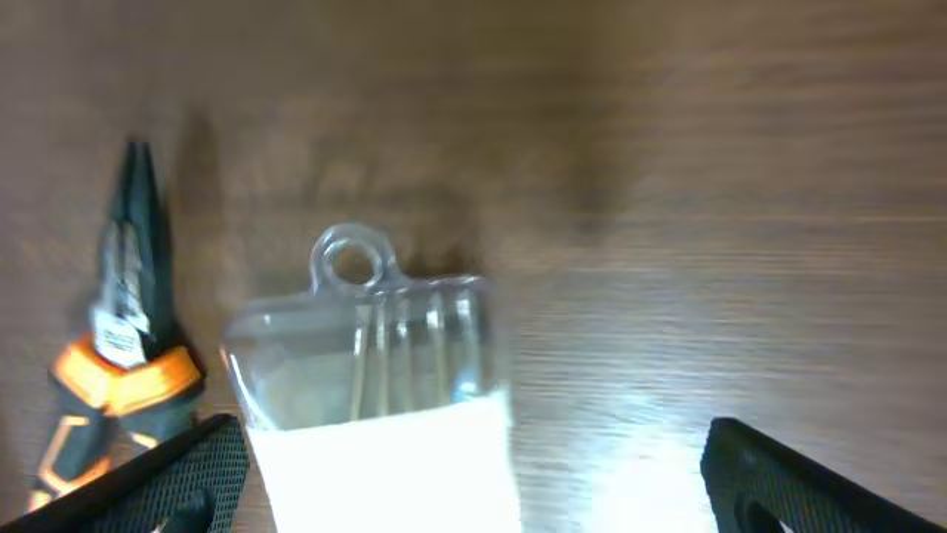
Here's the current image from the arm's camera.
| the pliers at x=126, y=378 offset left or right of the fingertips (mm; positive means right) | -100 |
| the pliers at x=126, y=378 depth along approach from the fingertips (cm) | 4.0 |
